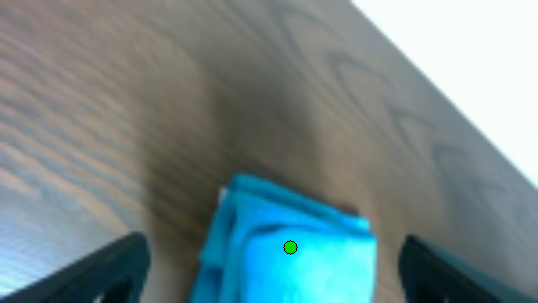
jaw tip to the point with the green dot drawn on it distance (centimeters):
10.4
